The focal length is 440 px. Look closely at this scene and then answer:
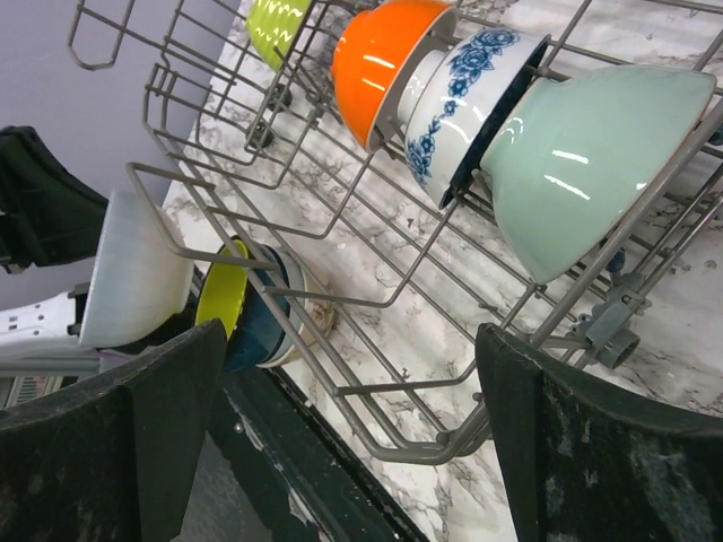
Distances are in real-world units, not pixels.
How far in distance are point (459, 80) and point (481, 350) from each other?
0.516 ft

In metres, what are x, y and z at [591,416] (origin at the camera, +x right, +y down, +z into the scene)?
(0.038, 0.024, 0.073)

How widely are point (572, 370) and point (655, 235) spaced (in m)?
0.231

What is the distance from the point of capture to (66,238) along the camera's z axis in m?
0.354

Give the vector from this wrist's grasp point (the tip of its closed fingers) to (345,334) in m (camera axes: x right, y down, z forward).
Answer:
(-0.014, 0.041, 0.292)

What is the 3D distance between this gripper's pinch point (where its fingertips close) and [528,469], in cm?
6.9

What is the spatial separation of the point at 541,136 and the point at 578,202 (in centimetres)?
3.7

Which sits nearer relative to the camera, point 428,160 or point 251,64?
point 428,160

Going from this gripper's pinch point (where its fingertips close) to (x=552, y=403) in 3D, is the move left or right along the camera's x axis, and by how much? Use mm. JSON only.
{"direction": "right", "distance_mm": 43}

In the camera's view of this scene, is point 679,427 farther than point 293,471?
No

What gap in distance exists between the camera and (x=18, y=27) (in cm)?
59.3

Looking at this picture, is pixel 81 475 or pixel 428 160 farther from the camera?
pixel 428 160

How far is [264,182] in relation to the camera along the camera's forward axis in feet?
1.895

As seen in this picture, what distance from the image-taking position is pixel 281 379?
1.660 feet

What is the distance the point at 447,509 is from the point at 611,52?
361 millimetres

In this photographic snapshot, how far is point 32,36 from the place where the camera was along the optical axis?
0.603 metres

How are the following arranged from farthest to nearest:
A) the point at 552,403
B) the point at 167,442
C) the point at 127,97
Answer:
the point at 127,97 → the point at 167,442 → the point at 552,403

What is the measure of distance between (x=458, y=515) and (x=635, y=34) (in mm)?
371

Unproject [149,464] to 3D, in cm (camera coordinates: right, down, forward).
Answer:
(-4.9, 4.3, 9.9)

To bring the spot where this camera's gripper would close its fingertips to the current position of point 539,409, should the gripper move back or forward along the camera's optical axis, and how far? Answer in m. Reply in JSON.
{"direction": "back", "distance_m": 0.055}

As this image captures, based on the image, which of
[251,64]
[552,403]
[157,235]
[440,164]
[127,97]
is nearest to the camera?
[552,403]

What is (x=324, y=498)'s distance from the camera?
0.423 m

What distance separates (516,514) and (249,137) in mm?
518

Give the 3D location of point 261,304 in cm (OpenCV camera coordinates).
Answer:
(-8.4, 2.4, 35.8)

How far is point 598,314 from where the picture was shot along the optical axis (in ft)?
0.718

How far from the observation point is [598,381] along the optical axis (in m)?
0.093

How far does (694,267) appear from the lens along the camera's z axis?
262mm
